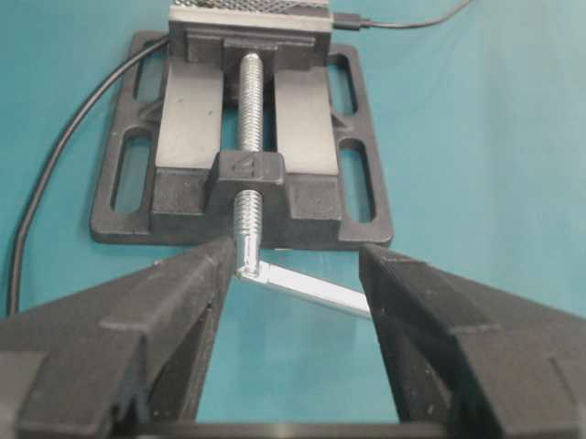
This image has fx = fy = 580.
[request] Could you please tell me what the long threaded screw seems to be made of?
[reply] It seems to be made of shiny, silver-coloured metal.
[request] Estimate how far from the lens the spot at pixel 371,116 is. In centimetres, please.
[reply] 39.7 cm.
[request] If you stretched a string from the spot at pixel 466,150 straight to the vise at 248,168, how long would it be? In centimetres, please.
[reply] 18.2 cm.
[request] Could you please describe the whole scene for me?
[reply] A grey vise with a central screw and a silver handle sits on a teal surface, with a dark cable curving down on the left and a thinner one at the top right. Two dark gripper fingers reach in from the bottom of the view.
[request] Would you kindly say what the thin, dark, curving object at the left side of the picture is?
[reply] It appears to be a black cable.
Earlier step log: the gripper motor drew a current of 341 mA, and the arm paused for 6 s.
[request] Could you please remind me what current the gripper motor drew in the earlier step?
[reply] The gripper motor drew 341 mA.
